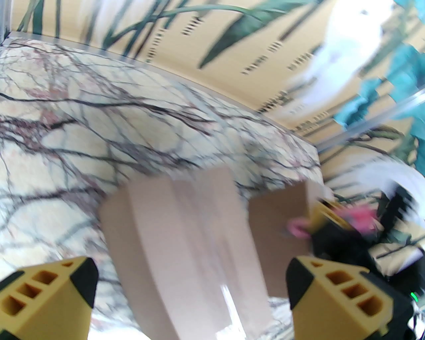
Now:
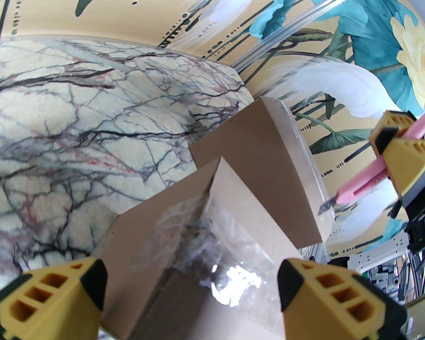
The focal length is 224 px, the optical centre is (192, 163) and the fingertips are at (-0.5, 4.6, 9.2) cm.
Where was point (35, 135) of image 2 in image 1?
[147, 146]
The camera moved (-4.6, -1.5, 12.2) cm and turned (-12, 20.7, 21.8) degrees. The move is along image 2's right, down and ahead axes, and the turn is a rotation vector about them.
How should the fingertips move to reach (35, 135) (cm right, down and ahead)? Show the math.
In image 1: (147, 146)
Lens distortion: small
Without the rotation = (147, 146) rotated by (12, -20.7, -21.8) degrees = (36, 131)
Shift in y = 131 − 135 = -4 px, too small to triangulate
Depth ≈ 21.3 cm
Right of the camera ≈ -18.9 cm
Down from the camera ≈ -3.4 cm
Offset = (right, down, depth) − fingertips = (-18.9, -3.4, 21.3) − (-0.5, 4.6, 9.2) = (-18.4, -8.0, 12.1) cm
Between the fingers? no
